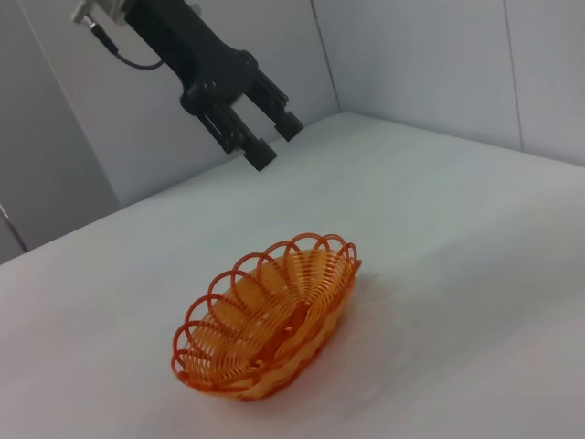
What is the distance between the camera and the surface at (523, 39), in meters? 0.549 meters
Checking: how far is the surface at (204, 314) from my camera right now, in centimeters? 51.5 centimeters
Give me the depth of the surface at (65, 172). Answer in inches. 40.7 inches
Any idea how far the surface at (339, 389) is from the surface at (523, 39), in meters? 0.389 meters
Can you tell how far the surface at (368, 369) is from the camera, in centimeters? 38.7 centimeters
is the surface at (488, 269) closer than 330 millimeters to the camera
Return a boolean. false
